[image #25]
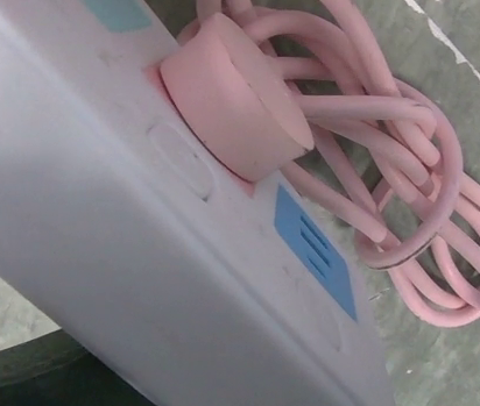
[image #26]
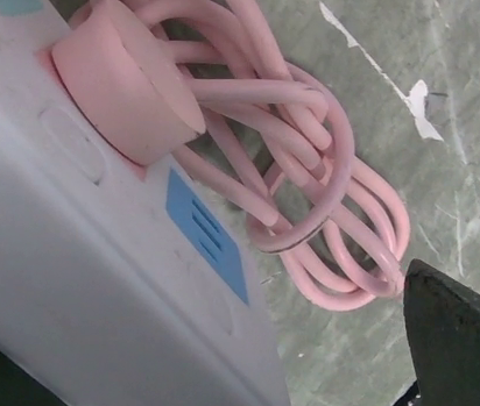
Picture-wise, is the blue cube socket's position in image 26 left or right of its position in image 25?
left
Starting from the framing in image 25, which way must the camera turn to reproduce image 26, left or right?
right
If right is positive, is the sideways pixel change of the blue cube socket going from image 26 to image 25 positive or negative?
positive
